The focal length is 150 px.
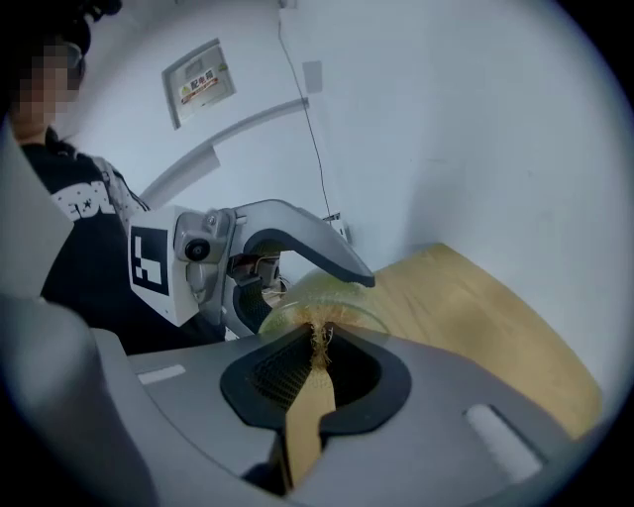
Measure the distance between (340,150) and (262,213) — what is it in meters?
0.89

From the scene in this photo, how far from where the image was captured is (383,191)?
58.9 cm

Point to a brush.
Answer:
[303, 410]

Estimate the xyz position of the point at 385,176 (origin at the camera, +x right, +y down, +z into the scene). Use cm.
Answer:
(25.3, -29.4, 53.3)

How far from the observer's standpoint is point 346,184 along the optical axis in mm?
910

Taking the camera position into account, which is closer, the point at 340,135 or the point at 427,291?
the point at 427,291

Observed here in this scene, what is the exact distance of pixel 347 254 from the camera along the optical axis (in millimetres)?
92

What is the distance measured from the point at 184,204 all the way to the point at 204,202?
19.3 centimetres

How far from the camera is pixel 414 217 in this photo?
18.68 inches

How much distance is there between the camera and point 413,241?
528mm

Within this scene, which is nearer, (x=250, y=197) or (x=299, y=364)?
(x=299, y=364)

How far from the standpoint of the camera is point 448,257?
13.39 inches

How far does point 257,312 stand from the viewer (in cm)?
12.1

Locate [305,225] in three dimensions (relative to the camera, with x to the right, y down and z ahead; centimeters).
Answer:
(-1.1, -1.7, 9.7)

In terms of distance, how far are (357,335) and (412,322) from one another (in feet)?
0.81

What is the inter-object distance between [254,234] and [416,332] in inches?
12.21

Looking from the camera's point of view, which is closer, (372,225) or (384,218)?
(384,218)

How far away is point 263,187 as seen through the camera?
0.93m
